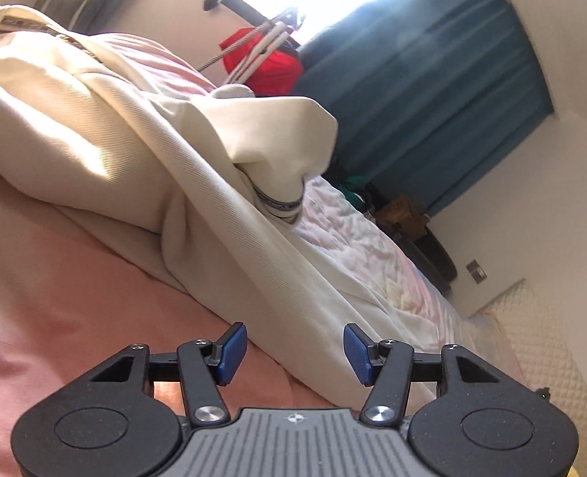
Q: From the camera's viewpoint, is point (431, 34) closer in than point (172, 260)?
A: nope
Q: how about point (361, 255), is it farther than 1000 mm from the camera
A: nope
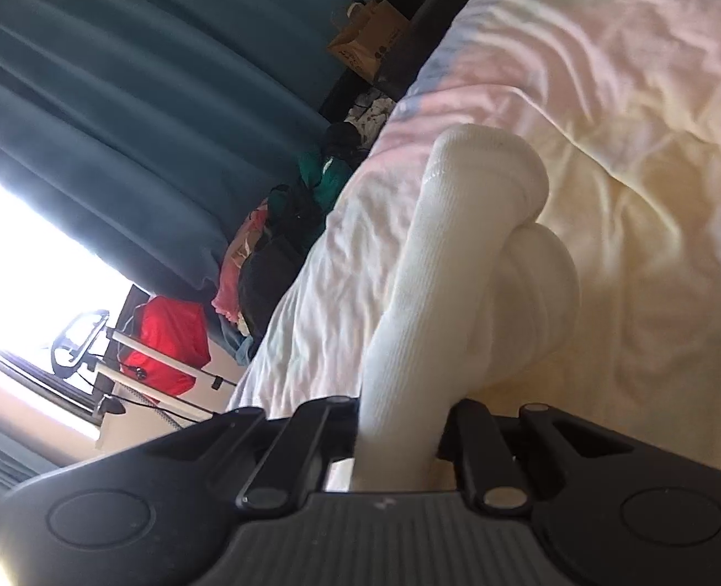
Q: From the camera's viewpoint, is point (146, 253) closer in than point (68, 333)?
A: nope
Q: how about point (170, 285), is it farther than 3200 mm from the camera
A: nope
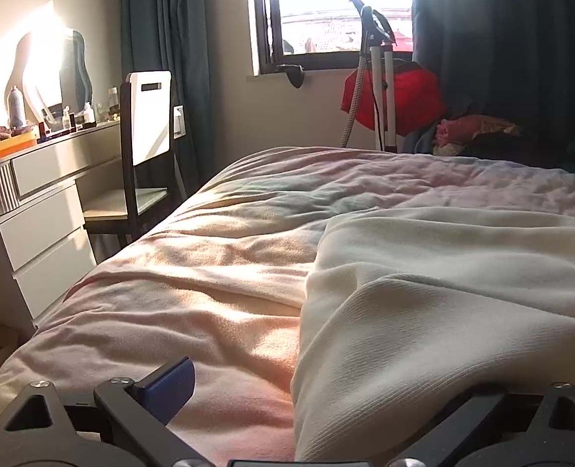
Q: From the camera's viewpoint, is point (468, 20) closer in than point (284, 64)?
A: yep
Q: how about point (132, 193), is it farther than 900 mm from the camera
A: yep
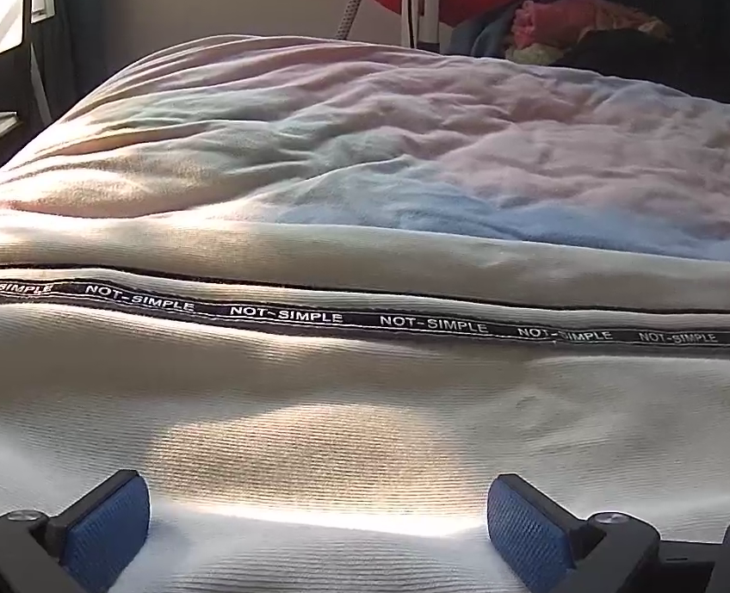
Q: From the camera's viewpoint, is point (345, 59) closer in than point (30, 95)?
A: yep
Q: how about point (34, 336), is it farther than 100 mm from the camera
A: yep
